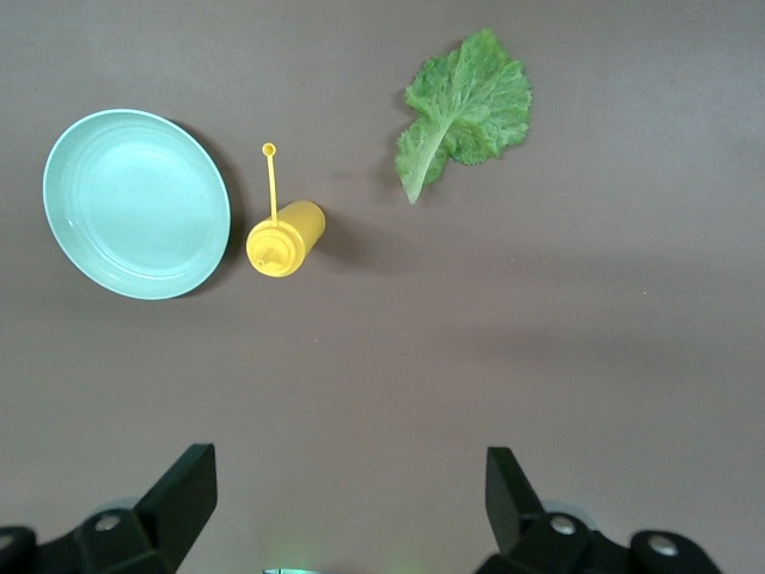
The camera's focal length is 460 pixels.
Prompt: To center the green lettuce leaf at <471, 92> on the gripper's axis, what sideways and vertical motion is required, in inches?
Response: right: 3.8 in; up: 8.5 in

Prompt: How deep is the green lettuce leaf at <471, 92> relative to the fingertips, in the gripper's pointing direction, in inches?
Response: about 12.2 in

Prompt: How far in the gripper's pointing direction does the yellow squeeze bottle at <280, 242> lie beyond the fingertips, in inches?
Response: about 8.2 in

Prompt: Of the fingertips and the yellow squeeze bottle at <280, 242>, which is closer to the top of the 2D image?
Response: the yellow squeeze bottle at <280, 242>

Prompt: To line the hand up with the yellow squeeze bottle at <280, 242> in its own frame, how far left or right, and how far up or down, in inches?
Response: left: 2.7 in; up: 2.9 in

